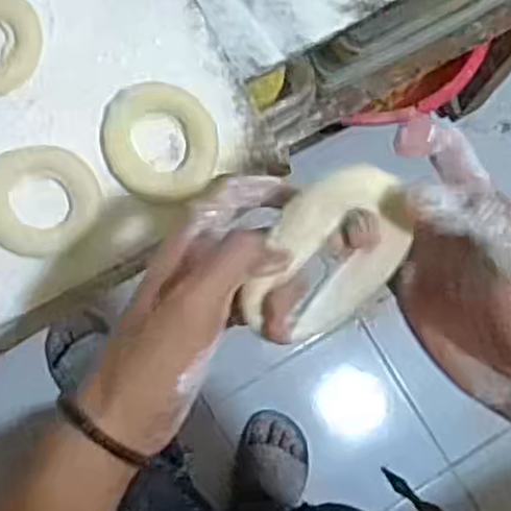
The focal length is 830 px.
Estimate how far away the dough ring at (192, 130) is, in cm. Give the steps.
Edges: (100, 141), (218, 141)
True size ≈ 8.1 cm
Size in pixels = 218 - 100 = 118 px
Distance = focal length * true size / size in pixels = 830 * 8.1 / 118 = 57.0 cm
